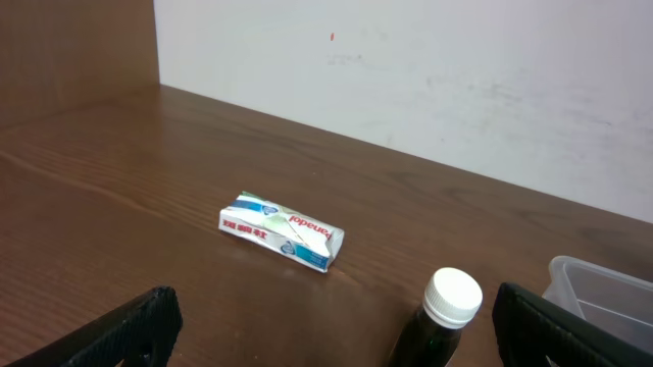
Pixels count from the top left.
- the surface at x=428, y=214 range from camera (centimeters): 45.2
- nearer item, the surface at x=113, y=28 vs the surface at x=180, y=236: surface at x=180, y=236
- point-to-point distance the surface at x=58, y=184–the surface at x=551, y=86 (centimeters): 66.8
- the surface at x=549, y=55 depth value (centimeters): 47.4
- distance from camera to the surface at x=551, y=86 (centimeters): 49.1
